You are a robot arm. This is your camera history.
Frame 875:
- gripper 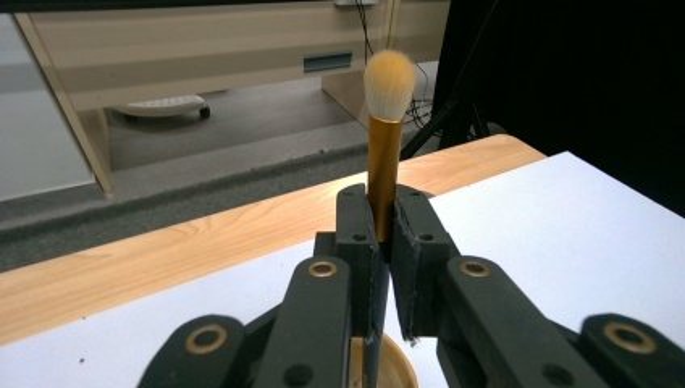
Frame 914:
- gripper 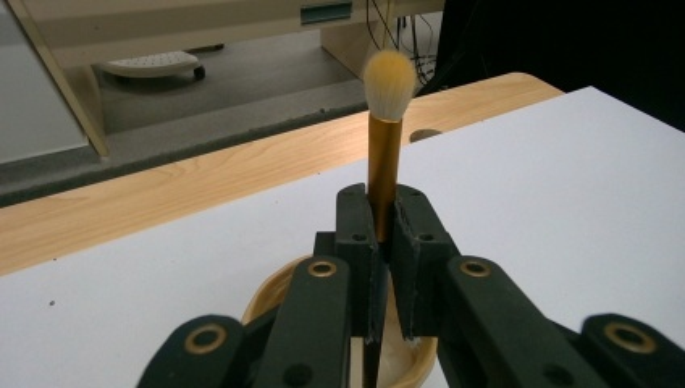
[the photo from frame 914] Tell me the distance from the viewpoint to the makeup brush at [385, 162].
~3.7 inches

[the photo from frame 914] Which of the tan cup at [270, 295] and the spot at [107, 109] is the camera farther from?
the spot at [107, 109]

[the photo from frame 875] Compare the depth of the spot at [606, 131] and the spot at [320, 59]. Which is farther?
the spot at [320, 59]

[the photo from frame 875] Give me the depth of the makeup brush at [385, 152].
~3.6 inches

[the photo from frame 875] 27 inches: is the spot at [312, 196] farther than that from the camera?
no

